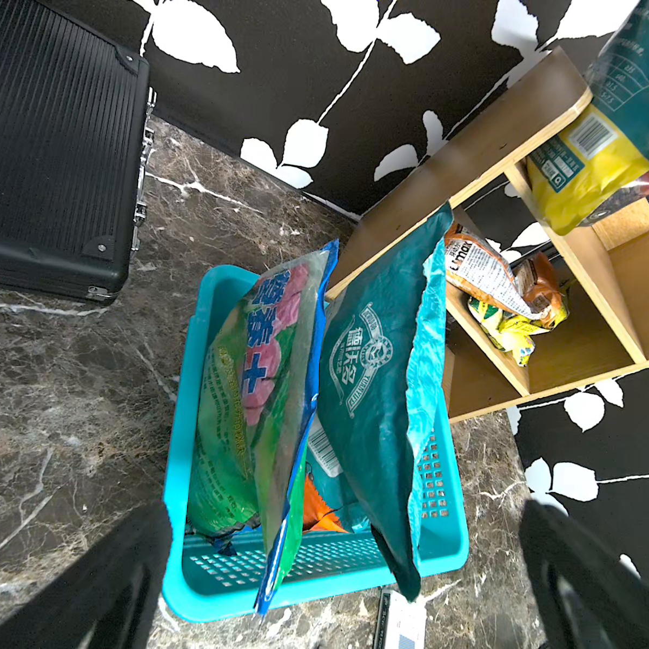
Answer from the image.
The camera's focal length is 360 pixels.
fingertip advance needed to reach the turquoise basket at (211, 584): 8.4 centimeters
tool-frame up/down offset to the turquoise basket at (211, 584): down 18.3 centimeters
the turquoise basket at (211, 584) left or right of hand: left
